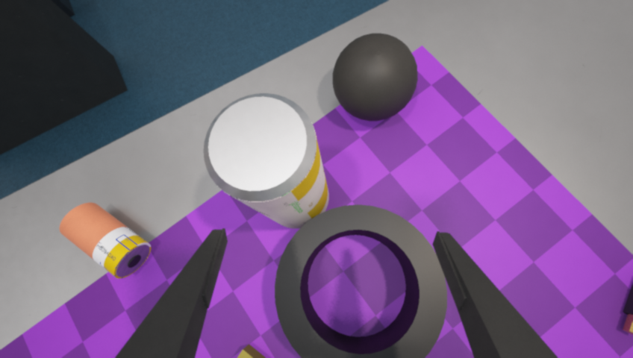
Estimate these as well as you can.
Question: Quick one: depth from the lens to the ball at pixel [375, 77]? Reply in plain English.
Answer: Estimated at 0.229 m.

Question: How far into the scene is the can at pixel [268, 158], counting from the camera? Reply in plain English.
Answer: 0.145 m.

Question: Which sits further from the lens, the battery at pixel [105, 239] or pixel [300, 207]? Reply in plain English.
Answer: The farther one is the battery at pixel [105, 239].

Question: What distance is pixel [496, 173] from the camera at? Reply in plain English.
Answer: Roughly 0.268 m from the viewpoint.

